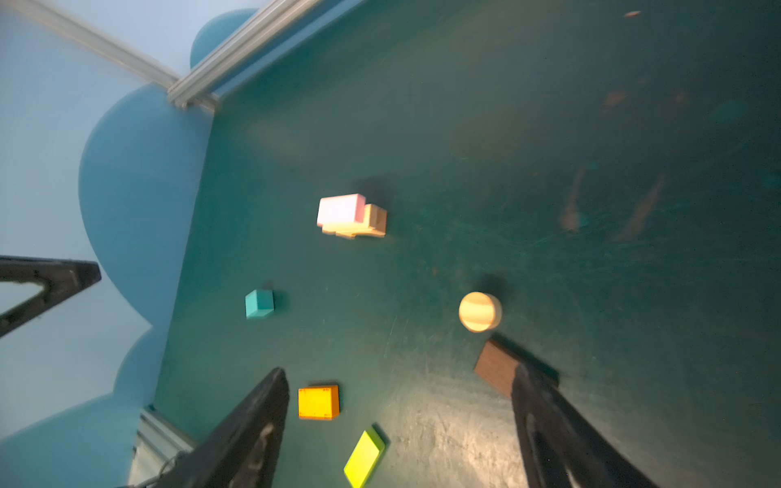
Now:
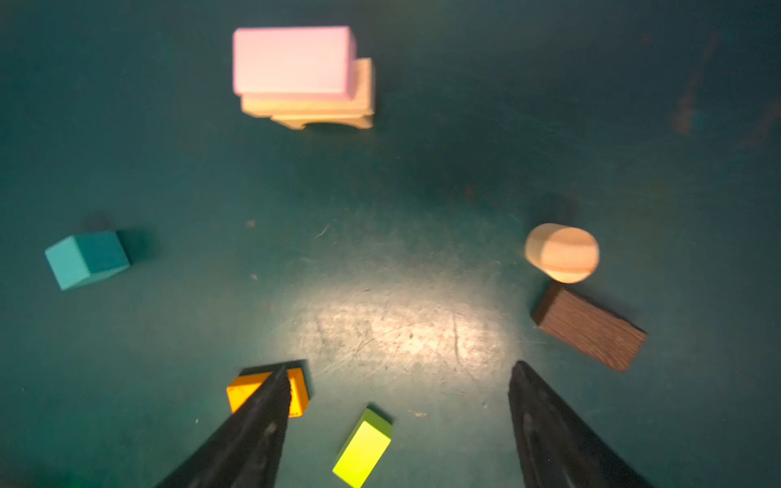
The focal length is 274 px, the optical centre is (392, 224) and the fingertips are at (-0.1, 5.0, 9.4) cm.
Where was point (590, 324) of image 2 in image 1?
[508, 371]
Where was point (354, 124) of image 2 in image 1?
[373, 234]
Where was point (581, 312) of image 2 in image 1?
[500, 360]
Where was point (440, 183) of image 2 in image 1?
[419, 266]
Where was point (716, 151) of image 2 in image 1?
[601, 242]
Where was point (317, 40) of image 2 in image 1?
[347, 200]
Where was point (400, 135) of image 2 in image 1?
[399, 238]
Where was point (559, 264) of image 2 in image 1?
[470, 317]
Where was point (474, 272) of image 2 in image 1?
[438, 327]
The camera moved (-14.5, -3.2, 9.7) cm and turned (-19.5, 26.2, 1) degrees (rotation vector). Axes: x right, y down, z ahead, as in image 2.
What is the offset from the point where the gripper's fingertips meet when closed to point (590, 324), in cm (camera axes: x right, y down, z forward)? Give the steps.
Match in image 1: (508, 371)
Lens distortion: small
With the camera's turn undone = (508, 371) rotated by (19.5, -26.2, -1) degrees = (372, 258)
Parallax in x = 372 − 590 = -218 px
Pixels from centre = 372 − 392 = -20 px
Depth = (focal length × move right − pixels from centre × move ahead) ÷ parallax = (274 × (-14.5) − (-20) × 9.7) ÷ (-218) = (-3973 − (-194)) ÷ (-218) = -3779 ÷ (-218) = 17.3 cm
Right of the camera ≈ 12.5 cm
Down from the camera ≈ 6.0 cm
From the fingertips = (right, down, depth) − fingertips = (12.5, 6.0, 17.3) − (-0.1, 5.0, 9.4) = (12.6, 1.0, 7.9) cm
Between the fingers? no
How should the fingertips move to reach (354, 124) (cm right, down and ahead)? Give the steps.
Match in image 1: (373, 234)
Lens distortion: small
With the camera's turn undone = (373, 234) rotated by (19.5, -26.2, -1) degrees = (226, 132)
Parallax in x = 226 − 354 = -128 px
Pixels from centre = 226 − 392 = -166 px
Depth = (focal length × move right − pixels from centre × move ahead) ÷ parallax = (274 × (-14.5) − (-166) × 9.7) ÷ (-128) = (-3973 − (-1610.2)) ÷ (-128) = -2362.8 ÷ (-128) = 18.5 cm
Right of the camera ≈ -2.6 cm
Down from the camera ≈ -6.3 cm
From the fingertips = (right, down, depth) − fingertips = (-2.6, -6.3, 18.5) − (-0.1, 5.0, 9.4) = (-2.5, -11.3, 9.1) cm
Between the fingers? no
